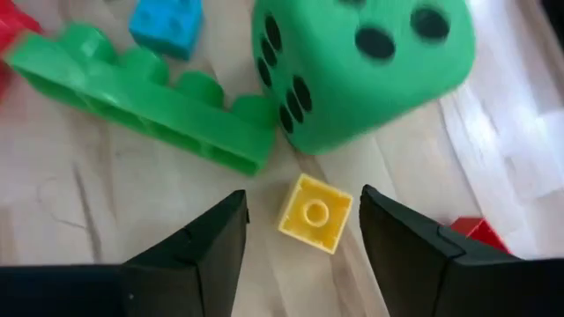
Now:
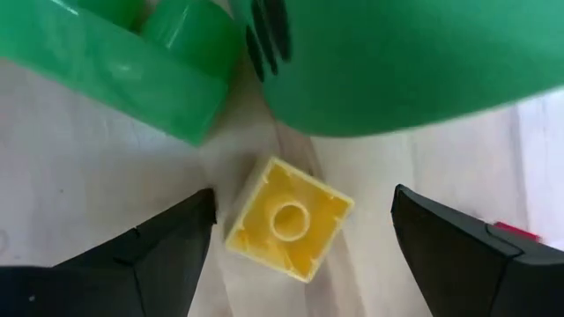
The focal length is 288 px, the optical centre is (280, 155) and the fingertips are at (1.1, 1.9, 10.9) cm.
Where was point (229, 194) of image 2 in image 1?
[274, 208]
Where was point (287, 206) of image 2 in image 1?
[314, 204]
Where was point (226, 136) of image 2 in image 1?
[270, 173]
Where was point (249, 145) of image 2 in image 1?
[284, 177]
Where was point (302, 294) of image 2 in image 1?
[331, 279]
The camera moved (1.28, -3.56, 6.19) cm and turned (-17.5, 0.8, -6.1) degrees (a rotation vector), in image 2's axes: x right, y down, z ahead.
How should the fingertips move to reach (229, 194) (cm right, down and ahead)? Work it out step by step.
Match in image 1: (274, 208)
Lens distortion: small
Without the rotation = (274, 208) rotated by (17.5, -0.8, 6.1) degrees = (269, 118)
Disparity in y = 118 - 194 = -76 px
Pixels from centre = 118 - 155 = -37 px
Depth = (focal length × move down - pixels from centre × move ahead) / disparity = (288 × (-3.56) - (-37) × 6.19) / (-76) = (-1025.28 - (-229.03)) / (-76) = -796.25 / (-76) = 10.5 cm
Right of the camera = (x - centre x) × depth / focal length = (229 - 280) × 10.5 / 288 = -1.9 cm
Down from the camera = (y - centre y) × depth / focal length = (194 - 155) × 10.5 / 288 = 1.4 cm
Offset = (right, down, depth) - fingertips = (-1.9, 1.4, 10.5) - (1.1, 1.9, 10.9) = (-3.0, -0.5, -0.4) cm
Between the fingers? maybe
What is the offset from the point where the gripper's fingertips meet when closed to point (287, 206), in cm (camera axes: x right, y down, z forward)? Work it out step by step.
Match in image 1: (314, 204)
Lens distortion: small
Without the rotation = (314, 204) rotated by (17.5, -0.8, 6.1) degrees = (309, 119)
Disparity in y = 119 - 206 = -87 px
Pixels from centre = 119 - 155 = -36 px
Depth = (focal length × move down - pixels from centre × move ahead) / disparity = (288 × (-3.56) - (-36) × 6.19) / (-87) = (-1025.28 - (-222.84)) / (-87) = -802.44 / (-87) = 9.2 cm
Right of the camera = (x - centre x) × depth / focal length = (287 - 280) × 9.2 / 288 = 0.2 cm
Down from the camera = (y - centre y) × depth / focal length = (206 - 155) × 9.2 / 288 = 1.6 cm
Offset = (right, down, depth) - fingertips = (0.2, 1.6, 9.2) - (1.1, 1.9, 10.9) = (-0.9, -0.3, -1.7) cm
Between the fingers? yes
